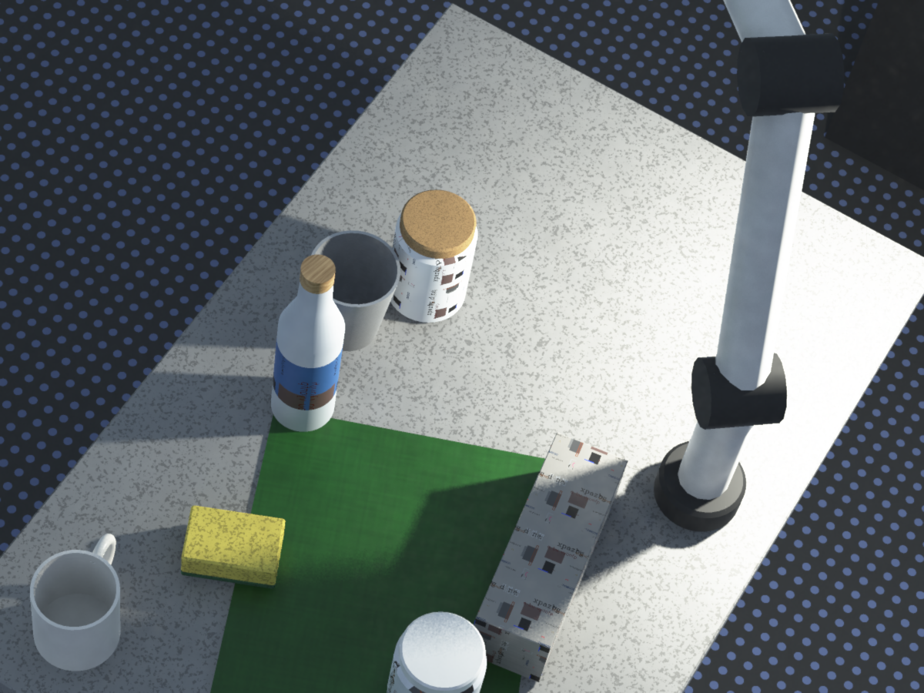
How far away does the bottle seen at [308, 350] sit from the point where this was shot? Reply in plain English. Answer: The depth is 2.18 meters.
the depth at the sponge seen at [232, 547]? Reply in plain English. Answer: Close to 2.19 meters.
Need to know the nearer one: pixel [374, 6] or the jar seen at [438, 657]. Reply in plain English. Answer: It looks like the jar seen at [438, 657] is nearer.
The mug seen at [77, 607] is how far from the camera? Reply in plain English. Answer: Looks like 2.17 meters.
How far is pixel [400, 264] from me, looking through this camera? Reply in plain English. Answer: Pixel [400, 264] sits about 2.32 meters away.
